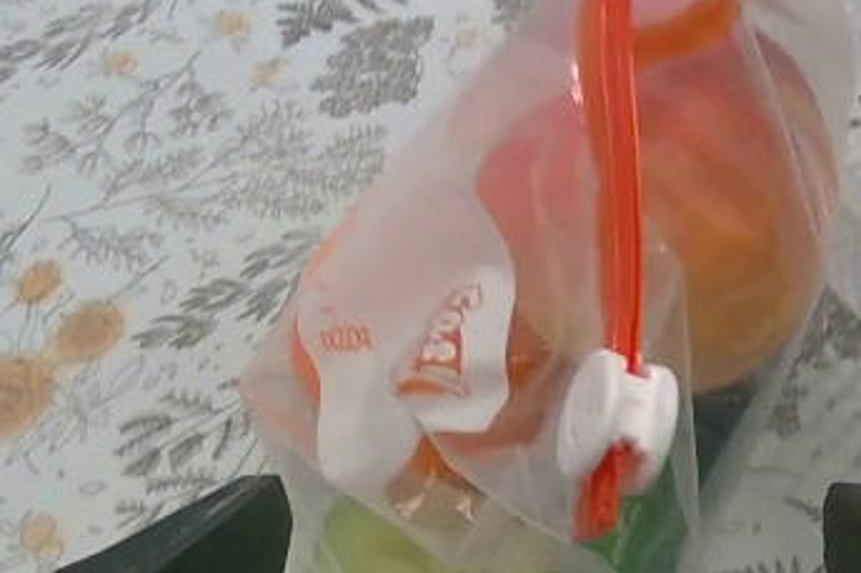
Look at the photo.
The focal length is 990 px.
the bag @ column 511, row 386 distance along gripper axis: 1.5 centimeters.
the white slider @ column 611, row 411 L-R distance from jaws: Right by 0.8 centimeters.
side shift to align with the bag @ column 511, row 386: Left by 0.6 centimeters.
